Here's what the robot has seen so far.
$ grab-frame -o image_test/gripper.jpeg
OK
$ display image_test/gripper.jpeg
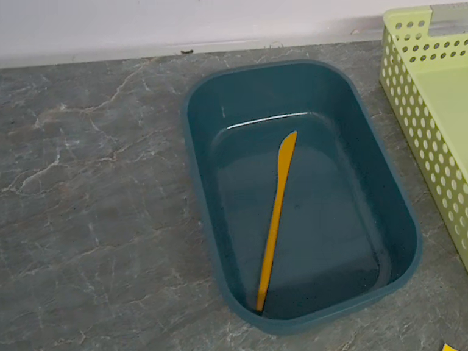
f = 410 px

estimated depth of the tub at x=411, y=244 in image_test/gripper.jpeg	0.317 m
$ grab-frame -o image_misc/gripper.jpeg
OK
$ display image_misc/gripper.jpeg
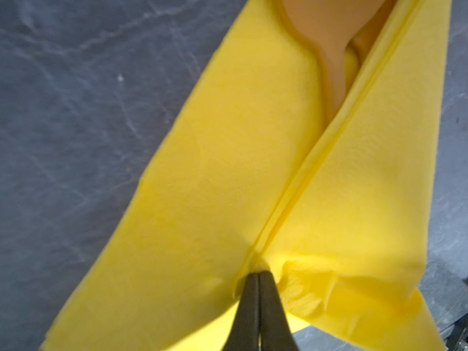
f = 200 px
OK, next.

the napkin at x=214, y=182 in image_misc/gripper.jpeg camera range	0.072 m
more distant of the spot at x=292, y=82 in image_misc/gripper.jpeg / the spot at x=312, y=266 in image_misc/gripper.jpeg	the spot at x=312, y=266 in image_misc/gripper.jpeg
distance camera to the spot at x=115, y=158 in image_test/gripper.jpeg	0.467 m
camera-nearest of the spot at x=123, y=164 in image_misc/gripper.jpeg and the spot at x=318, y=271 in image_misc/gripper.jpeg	the spot at x=123, y=164 in image_misc/gripper.jpeg
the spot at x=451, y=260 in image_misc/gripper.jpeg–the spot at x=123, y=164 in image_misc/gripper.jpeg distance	0.281 m
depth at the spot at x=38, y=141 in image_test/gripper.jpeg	0.486 m
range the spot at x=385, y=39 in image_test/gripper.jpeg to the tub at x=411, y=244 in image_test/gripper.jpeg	0.233 m
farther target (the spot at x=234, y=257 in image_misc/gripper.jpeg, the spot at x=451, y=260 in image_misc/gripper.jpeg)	the spot at x=451, y=260 in image_misc/gripper.jpeg
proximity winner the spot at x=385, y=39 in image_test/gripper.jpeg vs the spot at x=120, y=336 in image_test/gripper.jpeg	the spot at x=120, y=336 in image_test/gripper.jpeg
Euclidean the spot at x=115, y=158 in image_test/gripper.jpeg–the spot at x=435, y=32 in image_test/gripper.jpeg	0.372 m
